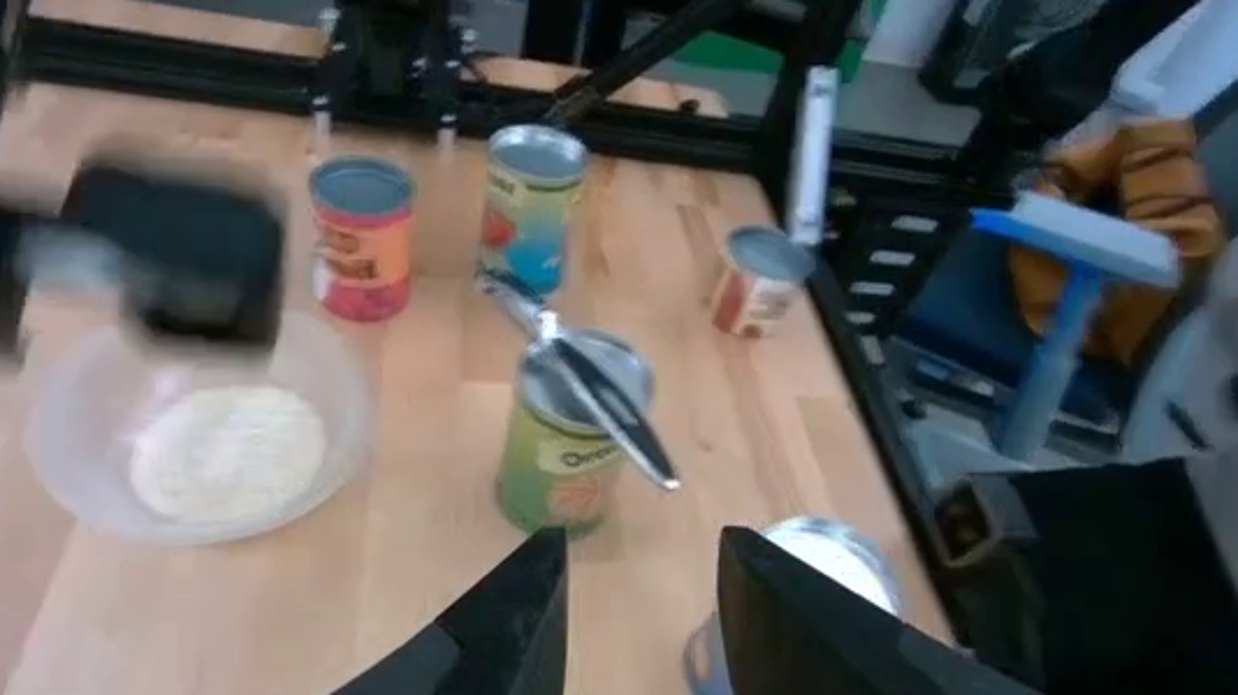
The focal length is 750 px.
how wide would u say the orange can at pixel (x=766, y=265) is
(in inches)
About 2.2 inches, judging by the image.
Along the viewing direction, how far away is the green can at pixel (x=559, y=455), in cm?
Depth: 36.3 centimetres.
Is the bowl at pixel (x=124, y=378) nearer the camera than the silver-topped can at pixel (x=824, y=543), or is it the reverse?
It looks like the silver-topped can is nearer.
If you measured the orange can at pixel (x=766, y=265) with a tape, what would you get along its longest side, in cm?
Roughly 8.0 centimetres.
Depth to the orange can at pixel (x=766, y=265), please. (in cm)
That's 53.9 centimetres.
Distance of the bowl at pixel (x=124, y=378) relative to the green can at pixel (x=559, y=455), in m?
0.237 metres
